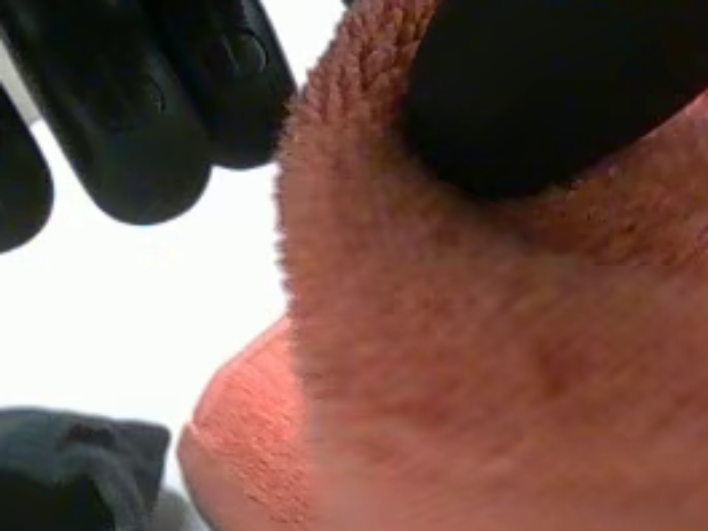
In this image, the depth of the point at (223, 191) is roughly 19 inches.
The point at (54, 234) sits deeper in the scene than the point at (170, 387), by 6 inches.
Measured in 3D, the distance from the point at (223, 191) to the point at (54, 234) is 4 inches.
